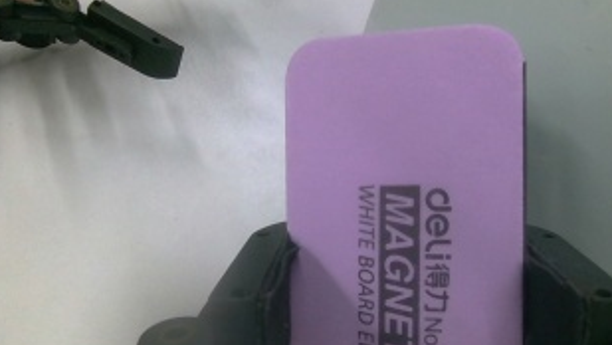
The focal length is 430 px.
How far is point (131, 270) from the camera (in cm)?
20.3
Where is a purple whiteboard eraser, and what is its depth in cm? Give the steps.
Pixel: (405, 100)
Endpoints: (298, 245), (521, 245)
Size in the image = 521 - 298 = 223 px
Physical size ≈ 4.5 cm
Depth = focal length * physical size / size in the image = 430 * 4.5 / 223 = 8.7 cm
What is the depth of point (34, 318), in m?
0.192
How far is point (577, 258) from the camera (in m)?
0.081
